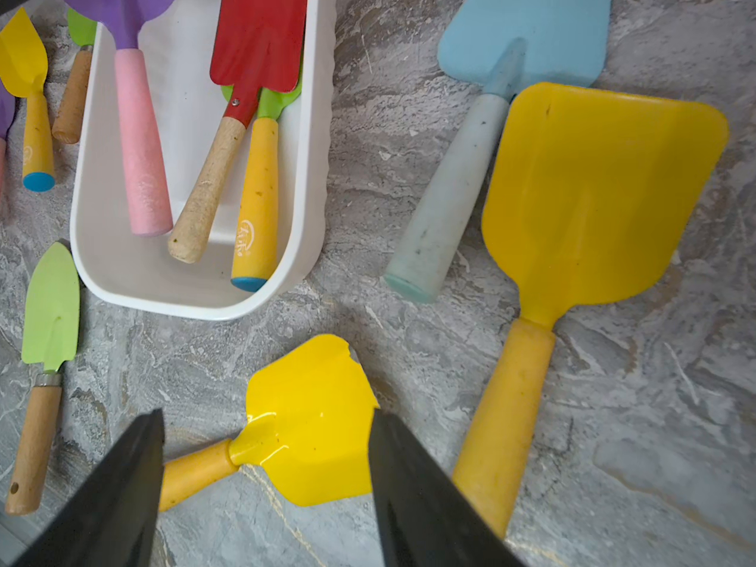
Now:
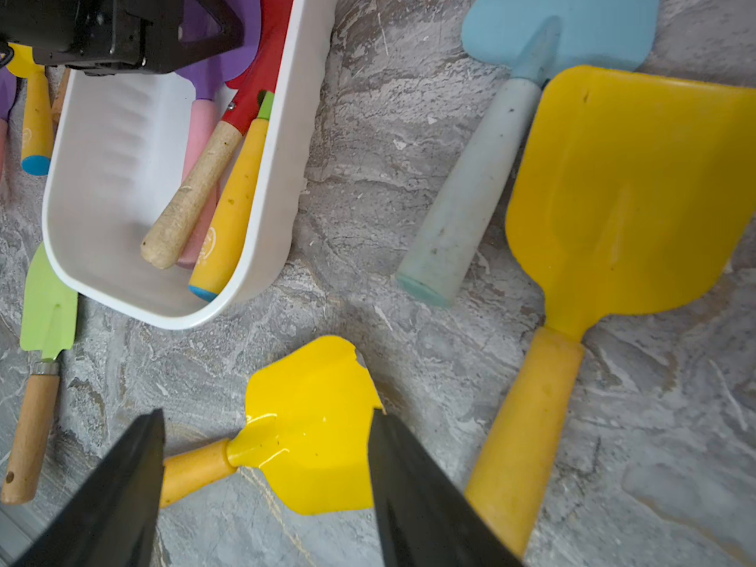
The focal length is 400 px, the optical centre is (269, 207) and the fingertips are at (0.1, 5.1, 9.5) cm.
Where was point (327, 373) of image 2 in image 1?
[323, 370]
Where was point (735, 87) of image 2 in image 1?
[675, 100]
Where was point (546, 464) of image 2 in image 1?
[524, 443]
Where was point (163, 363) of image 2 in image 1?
[164, 369]
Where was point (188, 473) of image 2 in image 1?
[191, 473]
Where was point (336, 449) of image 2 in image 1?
[333, 442]
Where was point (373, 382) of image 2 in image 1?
[366, 377]
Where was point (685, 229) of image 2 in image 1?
[637, 226]
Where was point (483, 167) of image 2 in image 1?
[460, 174]
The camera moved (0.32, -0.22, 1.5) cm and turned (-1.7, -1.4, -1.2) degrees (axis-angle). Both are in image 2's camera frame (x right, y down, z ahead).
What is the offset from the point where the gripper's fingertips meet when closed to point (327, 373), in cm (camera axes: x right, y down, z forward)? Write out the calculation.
In image 1: (323, 370)
Lens distortion: small
Corrected for the turn = (323, 370) rotated by (1.7, 1.4, 1.2) degrees = (329, 358)
Disparity in y = 358 − 373 = -15 px
Pixels from centre = 358 − 207 = 151 px
Depth = (focal length × move down − pixels from centre × move ahead) / disparity = (400 × (-0.22) − 151 × 1.5) / (-15) = (-88 − 226.5) / (-15) = -314.5 / (-15) = 21.0 cm
Right of the camera ≈ 3.1 cm
Down from the camera ≈ 8.1 cm
Offset = (right, down, depth) − fingertips = (3.1, 8.1, 21.0) − (0.1, 5.1, 9.5) = (3.0, 3.0, 11.5) cm
Is that point where the fingertips would close? no
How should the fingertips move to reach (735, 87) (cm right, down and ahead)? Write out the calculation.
In image 1: (675, 100)
Lens distortion: small
Corrected for the turn = (675, 100) rotated by (1.7, 1.4, 1.2) degrees = (701, 93)
Disparity in x = 701 − 735 = -34 px
Pixels from centre = 701 − 269 = 432 px
Depth = (focal length × move right − pixels from centre × move ahead) / disparity = (400 × 0.32 − 432 × 1.5) / (-34) = (128 − 648) / (-34) = -520 / (-34) = 15.3 cm
Right of the camera ≈ 17.9 cm
Down from the camera ≈ -4.2 cm
Offset = (right, down, depth) − fingertips = (17.9, -4.2, 15.3) − (0.1, 5.1, 9.5) = (17.8, -9.3, 5.8) cm
Is that point where the fingertips would close? no
